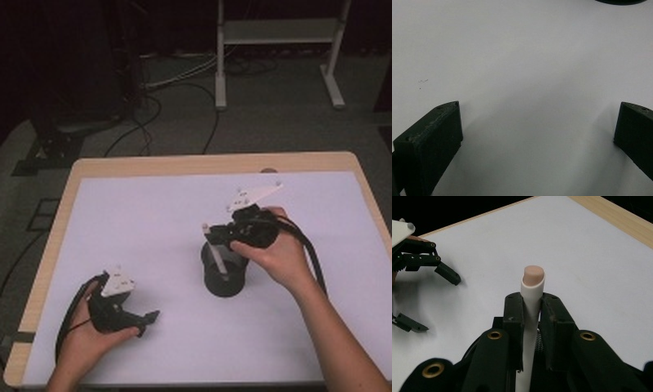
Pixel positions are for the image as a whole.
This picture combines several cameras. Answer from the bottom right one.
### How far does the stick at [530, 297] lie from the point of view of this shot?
Around 9.0 cm.

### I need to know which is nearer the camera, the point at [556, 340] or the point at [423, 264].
The point at [556, 340] sits closer.

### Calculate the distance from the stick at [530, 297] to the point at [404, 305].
It's about 25.6 cm.

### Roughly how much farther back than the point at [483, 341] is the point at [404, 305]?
Depth difference is 19.9 cm.

